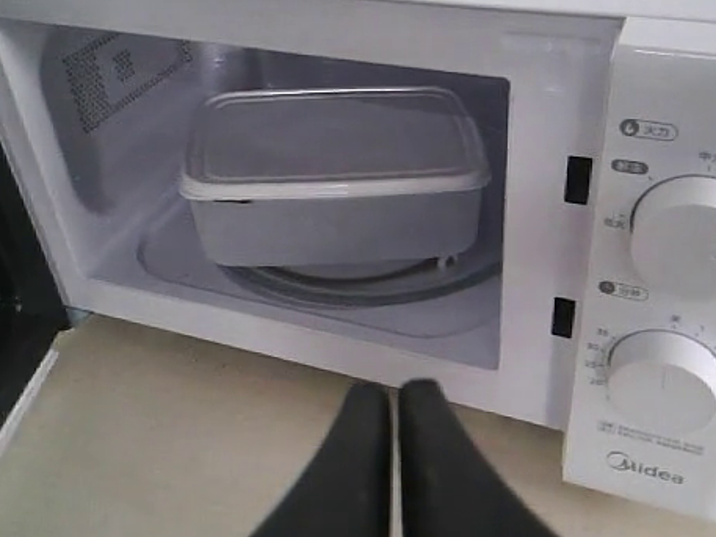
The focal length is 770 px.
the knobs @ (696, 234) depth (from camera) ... 10.8 inches.
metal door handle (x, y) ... No metal door handle visible.
